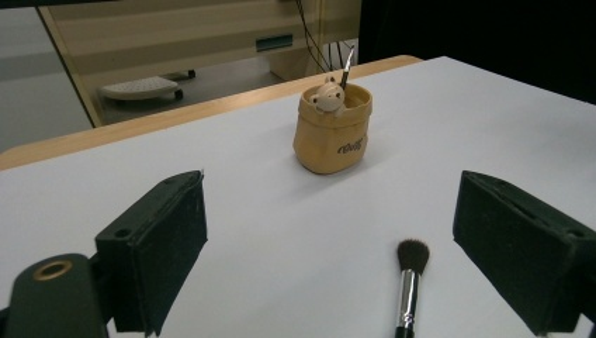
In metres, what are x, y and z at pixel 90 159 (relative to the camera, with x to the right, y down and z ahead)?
(-0.250, -0.011, 0.364)

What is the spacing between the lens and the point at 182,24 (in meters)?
1.301

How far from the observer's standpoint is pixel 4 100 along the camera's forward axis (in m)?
1.068

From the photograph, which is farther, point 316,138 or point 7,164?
point 7,164

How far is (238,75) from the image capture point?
86.74 inches

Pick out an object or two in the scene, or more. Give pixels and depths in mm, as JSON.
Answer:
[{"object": "holder", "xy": [331, 127], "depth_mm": 304}]

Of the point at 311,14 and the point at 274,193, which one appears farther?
the point at 311,14

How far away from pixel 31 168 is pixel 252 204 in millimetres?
269

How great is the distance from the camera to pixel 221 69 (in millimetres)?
2285

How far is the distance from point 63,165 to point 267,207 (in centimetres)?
25.5

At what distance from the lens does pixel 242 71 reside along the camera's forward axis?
2271 mm

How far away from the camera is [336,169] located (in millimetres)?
333

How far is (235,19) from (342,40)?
661mm

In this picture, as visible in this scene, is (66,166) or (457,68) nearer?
(66,166)

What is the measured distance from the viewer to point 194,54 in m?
1.404

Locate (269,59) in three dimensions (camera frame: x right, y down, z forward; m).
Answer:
(-0.217, -0.800, 2.240)

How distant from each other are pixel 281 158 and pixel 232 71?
2088 millimetres

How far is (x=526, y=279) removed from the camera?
0.231 ft
